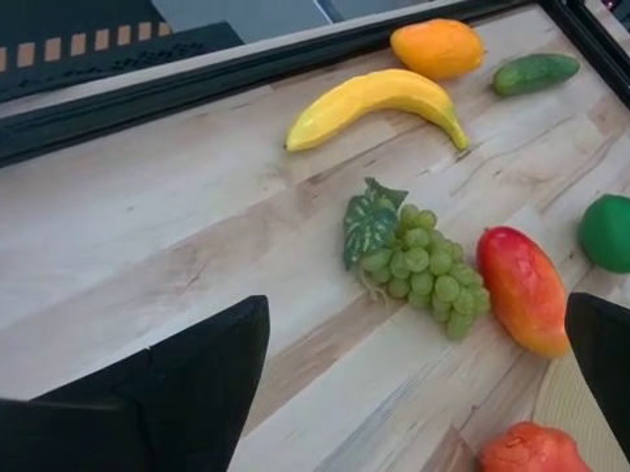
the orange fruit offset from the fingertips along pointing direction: 38.1 cm
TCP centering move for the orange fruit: Right: 4.9 cm / up: 9.4 cm
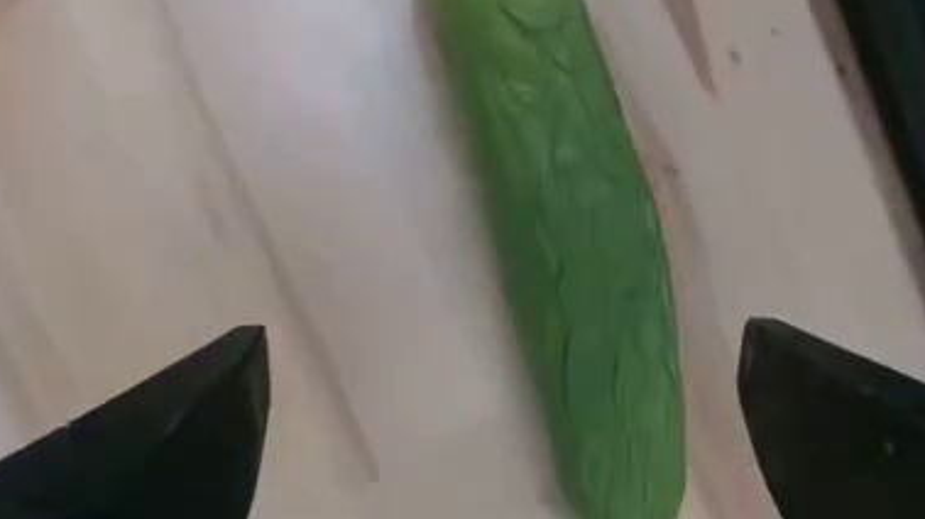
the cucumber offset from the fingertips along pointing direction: 7.6 cm
